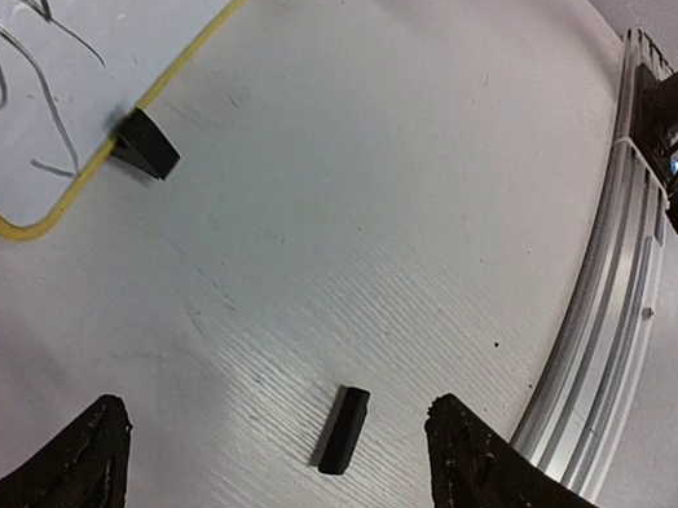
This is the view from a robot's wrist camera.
### Suppose a light puff of air blows the aluminium rail at (604, 321) slightly toward the camera's left. Do the aluminium rail at (604, 321) and the small black cap at (344, 428) end up further apart or closer together?
closer together

### If a push sent the aluminium rail at (604, 321) sliding toward the small black cap at (344, 428), which direction would it head from the camera's viewpoint, left or right?
left

